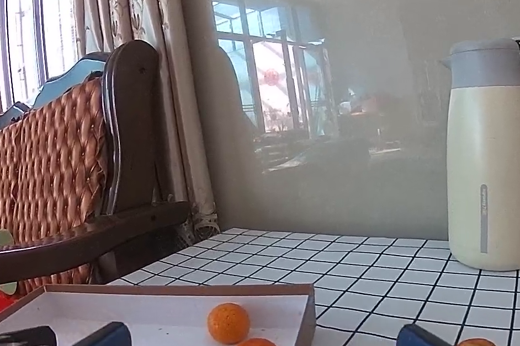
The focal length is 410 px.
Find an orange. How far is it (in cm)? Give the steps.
Location: (227, 319)
Endpoints: (207, 323), (249, 323)
Apparent span = 249 - 207 = 42 px
Actual span ~ 3.8 cm
Distance from the camera = focal length * actual span / apparent span = 410 * 3.8 / 42 = 37.1 cm
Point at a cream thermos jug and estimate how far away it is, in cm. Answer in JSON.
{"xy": [497, 167], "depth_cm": 40.2}
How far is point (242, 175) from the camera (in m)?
0.80
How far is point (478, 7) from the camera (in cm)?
46.4
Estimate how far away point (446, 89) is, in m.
0.53
